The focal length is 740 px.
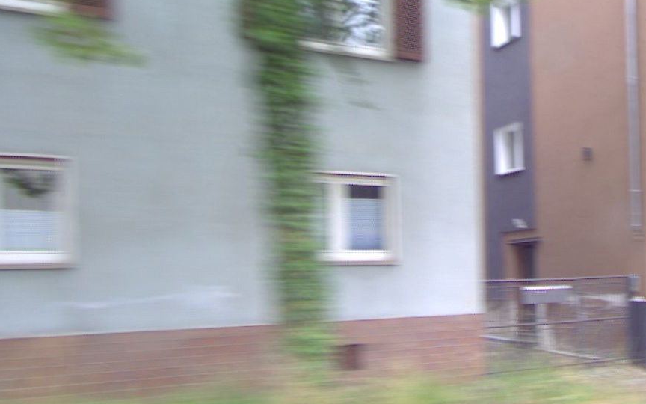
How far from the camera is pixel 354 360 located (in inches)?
460

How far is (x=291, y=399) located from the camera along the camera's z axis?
5889mm

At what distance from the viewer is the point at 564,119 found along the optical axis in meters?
16.2

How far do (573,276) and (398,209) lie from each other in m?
4.10

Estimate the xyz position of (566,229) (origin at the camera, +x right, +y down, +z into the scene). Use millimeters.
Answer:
(5453, 549, 16033)

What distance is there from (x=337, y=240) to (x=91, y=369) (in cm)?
382

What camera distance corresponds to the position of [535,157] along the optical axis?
679 inches

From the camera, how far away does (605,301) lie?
14511 mm

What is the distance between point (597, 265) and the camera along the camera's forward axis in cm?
1490

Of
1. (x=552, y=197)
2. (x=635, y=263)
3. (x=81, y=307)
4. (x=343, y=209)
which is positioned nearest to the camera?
(x=81, y=307)

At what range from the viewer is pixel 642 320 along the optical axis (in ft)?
44.5

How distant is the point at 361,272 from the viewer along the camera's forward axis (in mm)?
11789

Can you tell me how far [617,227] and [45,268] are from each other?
1025 centimetres

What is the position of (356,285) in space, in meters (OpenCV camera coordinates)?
(0.53, 1.25, 11.73)

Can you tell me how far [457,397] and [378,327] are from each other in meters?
5.92

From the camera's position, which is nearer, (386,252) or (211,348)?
(211,348)

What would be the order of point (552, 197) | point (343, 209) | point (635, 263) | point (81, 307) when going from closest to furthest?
point (81, 307) < point (343, 209) < point (635, 263) < point (552, 197)

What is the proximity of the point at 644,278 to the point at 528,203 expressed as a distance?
431cm

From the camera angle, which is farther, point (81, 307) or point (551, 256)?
point (551, 256)

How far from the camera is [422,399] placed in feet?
19.5

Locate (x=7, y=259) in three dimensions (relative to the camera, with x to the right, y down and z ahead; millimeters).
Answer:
(-3847, 725, 10240)

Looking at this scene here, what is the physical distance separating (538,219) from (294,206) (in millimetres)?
11897

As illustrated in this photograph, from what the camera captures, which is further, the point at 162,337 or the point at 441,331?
the point at 441,331
